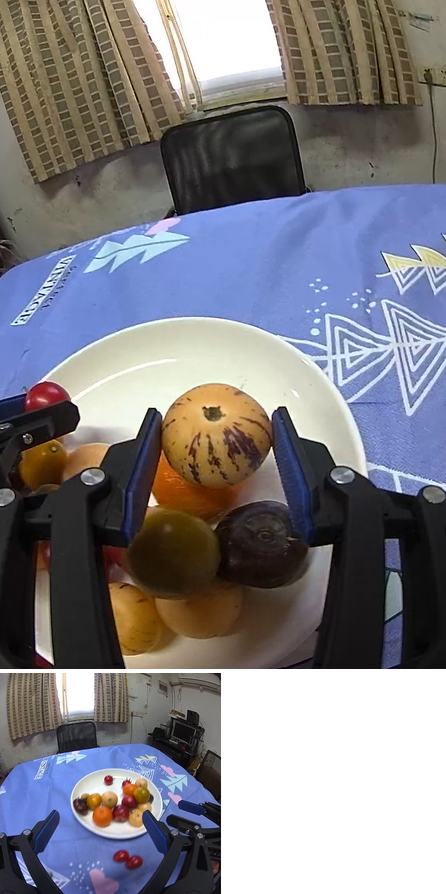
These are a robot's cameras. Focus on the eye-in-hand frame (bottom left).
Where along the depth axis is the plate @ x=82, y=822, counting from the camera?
approximately 0.207 meters
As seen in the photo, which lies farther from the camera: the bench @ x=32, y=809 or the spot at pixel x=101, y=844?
the bench @ x=32, y=809
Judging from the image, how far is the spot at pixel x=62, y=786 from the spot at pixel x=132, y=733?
approximately 1.416 meters
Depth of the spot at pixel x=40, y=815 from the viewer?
approximately 0.237 meters
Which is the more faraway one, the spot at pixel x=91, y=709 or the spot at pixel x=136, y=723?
the spot at pixel x=136, y=723
